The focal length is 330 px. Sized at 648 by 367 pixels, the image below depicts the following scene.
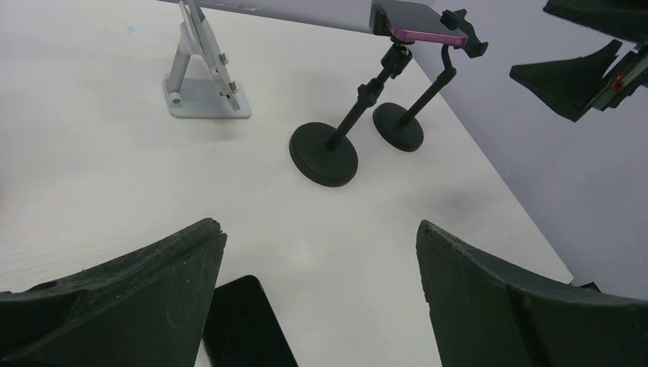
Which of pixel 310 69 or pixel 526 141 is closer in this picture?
pixel 310 69

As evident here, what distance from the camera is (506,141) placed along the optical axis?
770 mm

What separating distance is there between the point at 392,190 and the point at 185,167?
0.315m

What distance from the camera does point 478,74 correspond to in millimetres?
793

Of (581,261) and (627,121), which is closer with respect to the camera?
(627,121)

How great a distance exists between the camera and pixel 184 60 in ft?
1.246

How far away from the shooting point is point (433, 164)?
0.643 m

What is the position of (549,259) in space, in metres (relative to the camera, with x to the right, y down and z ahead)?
(0.447, 0.146, 0.666)

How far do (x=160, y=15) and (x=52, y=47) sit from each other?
0.541ft

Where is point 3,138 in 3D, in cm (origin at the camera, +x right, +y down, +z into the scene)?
(-31.0, -4.6, 31.3)

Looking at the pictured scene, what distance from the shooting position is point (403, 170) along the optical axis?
23.00 inches

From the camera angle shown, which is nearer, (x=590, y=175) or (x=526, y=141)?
(x=590, y=175)

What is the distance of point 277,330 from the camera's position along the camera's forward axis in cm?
33.3

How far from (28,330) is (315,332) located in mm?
333

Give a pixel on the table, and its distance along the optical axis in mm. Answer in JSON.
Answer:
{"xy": [316, 229], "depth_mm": 431}

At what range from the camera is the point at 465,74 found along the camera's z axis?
32.15 inches

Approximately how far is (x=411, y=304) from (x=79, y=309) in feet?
1.404

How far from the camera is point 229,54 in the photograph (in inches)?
20.86
